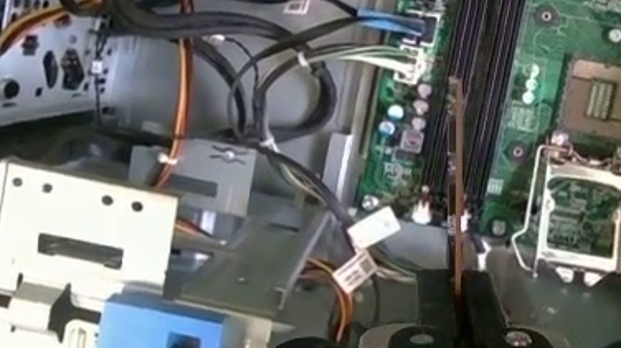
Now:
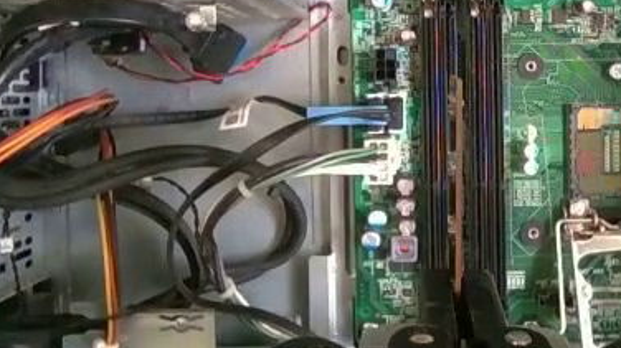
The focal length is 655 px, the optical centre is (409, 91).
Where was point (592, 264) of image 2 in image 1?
[559, 187]
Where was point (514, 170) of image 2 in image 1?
[514, 98]
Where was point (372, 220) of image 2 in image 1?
[391, 112]
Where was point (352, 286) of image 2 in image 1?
[361, 165]
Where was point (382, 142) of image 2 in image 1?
[414, 49]
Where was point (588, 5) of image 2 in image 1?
out of view
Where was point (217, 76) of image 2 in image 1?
out of view
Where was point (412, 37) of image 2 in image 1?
out of view
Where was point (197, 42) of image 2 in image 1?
out of view
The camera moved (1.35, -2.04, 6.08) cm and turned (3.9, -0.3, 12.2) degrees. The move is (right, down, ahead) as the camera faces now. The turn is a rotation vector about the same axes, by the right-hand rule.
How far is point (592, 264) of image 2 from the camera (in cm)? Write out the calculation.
Same point in image 1: (559, 187)
Lens distortion: small
Without the rotation = (559, 187) rotated by (-3.9, 0.3, -12.2) degrees = (586, 198)
Disparity in y = 198 - 264 = -66 px
Pixels from centre = 198 - 91 = 107 px
Depth = (focal length * move down - pixels from centre * move ahead) / disparity = (655 * (-2.04) - 107 * 6.08) / (-66) = (-1336.2 - 650.56) / (-66) = -1986.76 / (-66) = 30.1 cm
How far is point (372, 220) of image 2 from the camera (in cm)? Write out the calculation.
Same point in image 1: (391, 112)
Lens distortion: small
Without the rotation = (391, 112) rotated by (-3.9, 0.3, -12.2) degrees = (404, 159)
Disparity in y = 159 - 220 = -61 px
Pixels from centre = 159 - 91 = 68 px
Depth = (focal length * move down - pixels from centre * move ahead) / disparity = (655 * (-2.04) - 68 * 6.08) / (-61) = (-1336.2 - 413.44) / (-61) = -1749.64 / (-61) = 28.7 cm
